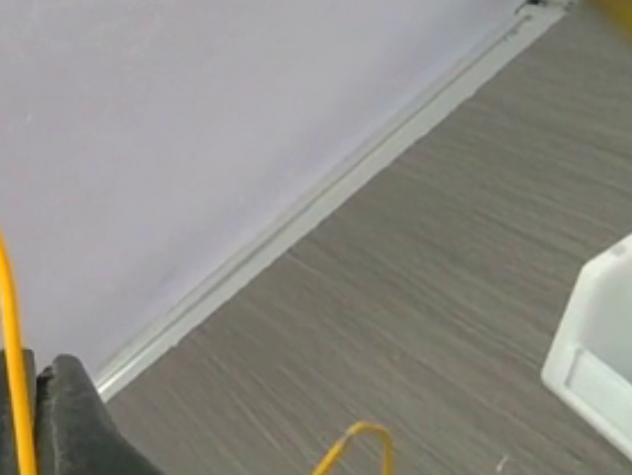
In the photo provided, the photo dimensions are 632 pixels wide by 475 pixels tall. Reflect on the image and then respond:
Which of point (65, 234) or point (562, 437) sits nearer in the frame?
point (562, 437)

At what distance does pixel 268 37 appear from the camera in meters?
0.777

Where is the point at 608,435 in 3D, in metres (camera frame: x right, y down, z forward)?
(0.130, 0.092, 0.504)

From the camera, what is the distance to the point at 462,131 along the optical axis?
29.76 inches

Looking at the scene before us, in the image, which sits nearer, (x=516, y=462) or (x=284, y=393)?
(x=516, y=462)

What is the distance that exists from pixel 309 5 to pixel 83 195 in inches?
9.01

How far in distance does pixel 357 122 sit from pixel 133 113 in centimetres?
20.8

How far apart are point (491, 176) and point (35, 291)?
1.082 ft

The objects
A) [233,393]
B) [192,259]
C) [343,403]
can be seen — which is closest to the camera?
[343,403]

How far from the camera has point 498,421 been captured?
22.26 inches

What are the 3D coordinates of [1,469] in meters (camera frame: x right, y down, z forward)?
(-0.030, 0.022, 0.091)

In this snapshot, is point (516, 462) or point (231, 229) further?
point (231, 229)

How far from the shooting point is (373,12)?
82.8 centimetres

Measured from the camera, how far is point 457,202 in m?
0.701

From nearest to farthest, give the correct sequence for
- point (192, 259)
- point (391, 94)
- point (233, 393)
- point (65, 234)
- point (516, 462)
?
point (516, 462) < point (233, 393) < point (65, 234) < point (192, 259) < point (391, 94)

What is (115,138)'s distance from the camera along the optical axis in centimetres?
72.9

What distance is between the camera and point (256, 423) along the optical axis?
0.629 m

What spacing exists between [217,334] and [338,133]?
0.232 metres

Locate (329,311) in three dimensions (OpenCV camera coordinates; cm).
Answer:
(0.6, 4.9, 67.3)

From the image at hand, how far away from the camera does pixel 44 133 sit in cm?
69.3

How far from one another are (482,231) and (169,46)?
25.5cm

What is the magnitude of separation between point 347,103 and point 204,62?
5.69 inches

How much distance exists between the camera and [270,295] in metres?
0.709
